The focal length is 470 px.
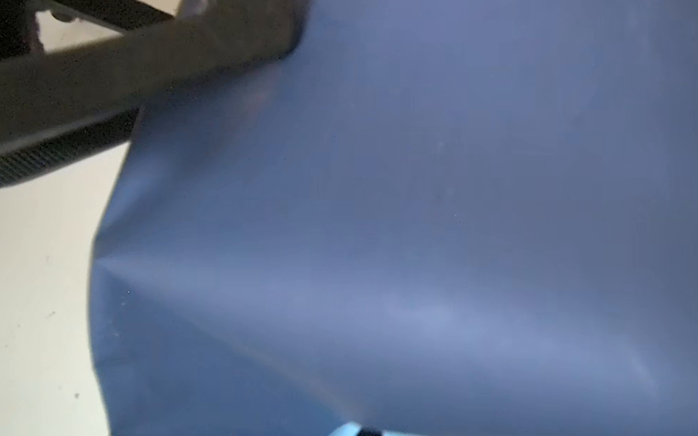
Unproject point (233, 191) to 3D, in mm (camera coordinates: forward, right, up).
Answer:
(92, -18, 5)

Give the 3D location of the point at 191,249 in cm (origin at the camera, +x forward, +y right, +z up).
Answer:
(9.4, -2.5, -0.5)

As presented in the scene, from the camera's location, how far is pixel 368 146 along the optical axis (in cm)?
7.4

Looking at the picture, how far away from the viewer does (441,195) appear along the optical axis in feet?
0.205

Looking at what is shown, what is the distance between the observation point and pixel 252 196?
0.288 feet

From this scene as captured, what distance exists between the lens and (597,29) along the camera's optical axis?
0.053 meters

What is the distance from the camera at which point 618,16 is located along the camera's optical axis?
0.168ft

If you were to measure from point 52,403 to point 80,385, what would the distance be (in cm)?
2.1

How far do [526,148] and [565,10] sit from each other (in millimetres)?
19

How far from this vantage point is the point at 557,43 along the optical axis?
0.056 meters

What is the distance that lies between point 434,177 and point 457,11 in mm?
26

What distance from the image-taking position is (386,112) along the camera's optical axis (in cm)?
7.4

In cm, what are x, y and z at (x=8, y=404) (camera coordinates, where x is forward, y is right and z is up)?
(29.9, -15.9, -8.5)

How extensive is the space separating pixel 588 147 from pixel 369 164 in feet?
0.109

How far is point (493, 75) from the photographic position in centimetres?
6.2

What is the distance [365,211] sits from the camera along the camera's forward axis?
71mm
